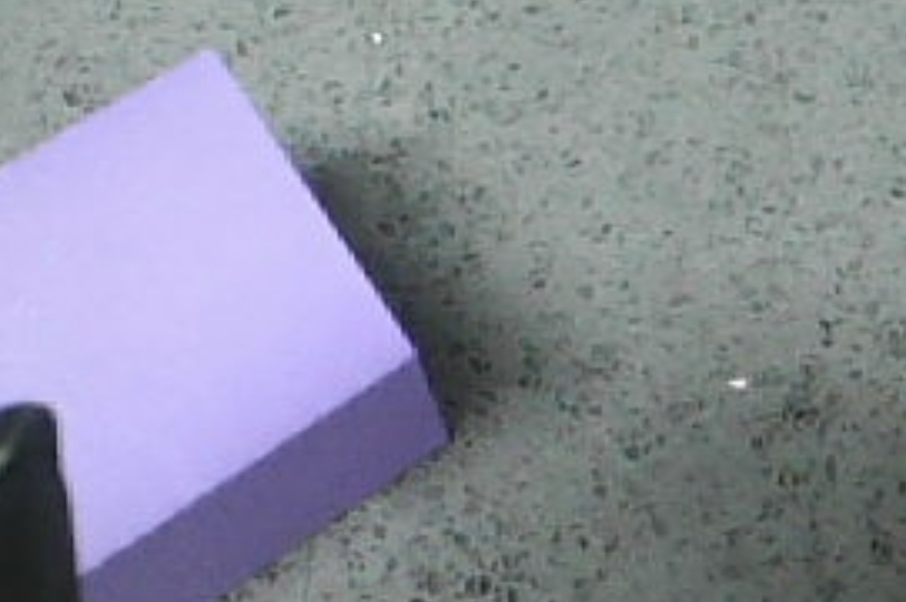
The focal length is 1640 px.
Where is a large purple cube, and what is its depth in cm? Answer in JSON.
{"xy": [142, 275], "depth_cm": 24.0}
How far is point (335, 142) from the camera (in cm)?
31.2
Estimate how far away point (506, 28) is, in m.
0.322
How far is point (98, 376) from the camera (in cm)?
23.4
